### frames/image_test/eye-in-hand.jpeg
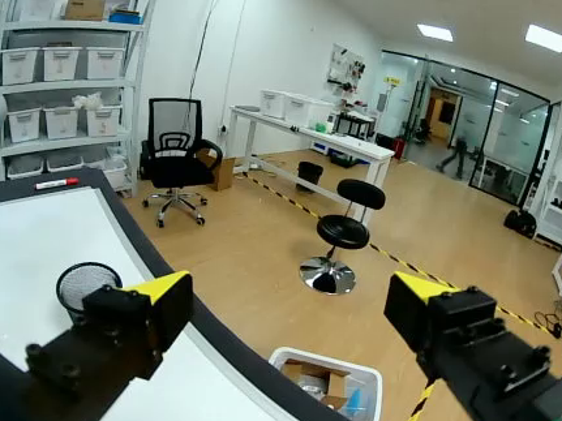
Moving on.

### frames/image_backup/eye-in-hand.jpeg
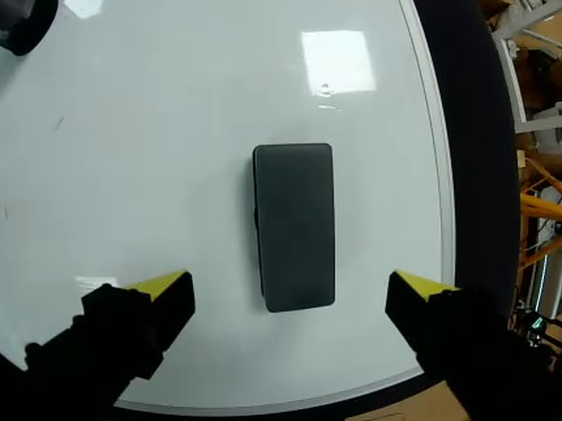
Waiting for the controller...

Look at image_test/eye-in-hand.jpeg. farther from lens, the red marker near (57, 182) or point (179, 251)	Point (179, 251).
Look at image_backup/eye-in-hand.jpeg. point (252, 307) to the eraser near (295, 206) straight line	0.10 m.
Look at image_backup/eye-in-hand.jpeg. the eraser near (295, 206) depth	0.16 m.
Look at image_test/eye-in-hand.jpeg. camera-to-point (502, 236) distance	2.77 m.
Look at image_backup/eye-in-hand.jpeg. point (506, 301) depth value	0.25 m.
